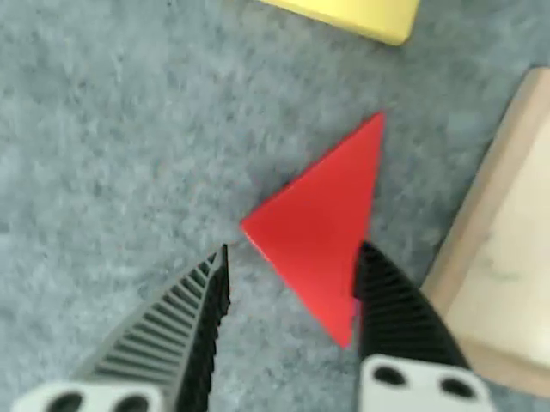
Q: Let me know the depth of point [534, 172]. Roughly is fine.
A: 0.16 m.
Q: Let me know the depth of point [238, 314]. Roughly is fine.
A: 0.17 m.
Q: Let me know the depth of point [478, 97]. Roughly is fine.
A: 0.16 m.
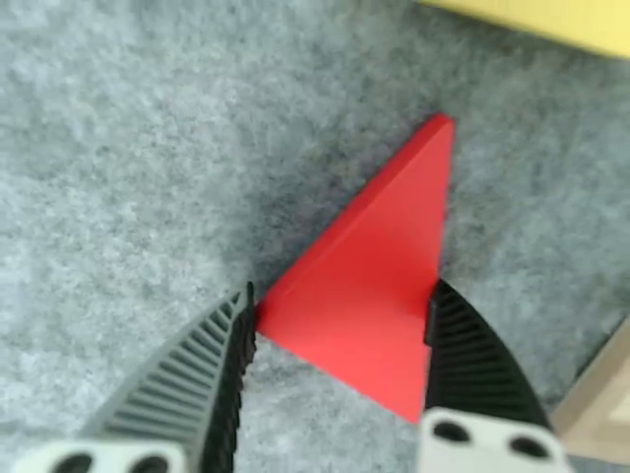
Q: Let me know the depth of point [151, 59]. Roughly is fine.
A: 0.10 m.
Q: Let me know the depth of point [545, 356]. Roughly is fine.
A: 0.14 m.
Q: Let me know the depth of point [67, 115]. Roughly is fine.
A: 0.10 m.
